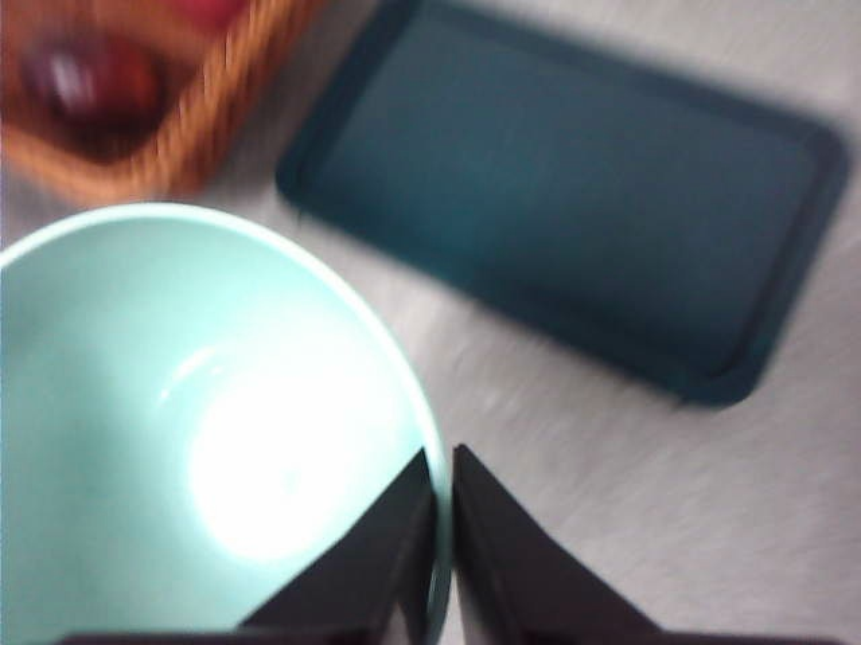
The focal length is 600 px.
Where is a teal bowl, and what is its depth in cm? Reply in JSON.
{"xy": [176, 429], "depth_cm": 16.9}
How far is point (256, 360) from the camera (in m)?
0.165
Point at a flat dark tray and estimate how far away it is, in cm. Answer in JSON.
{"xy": [565, 200], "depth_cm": 31.0}
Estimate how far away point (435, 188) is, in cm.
32.4
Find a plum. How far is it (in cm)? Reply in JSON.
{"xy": [94, 79], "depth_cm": 31.6}
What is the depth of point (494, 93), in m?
0.334
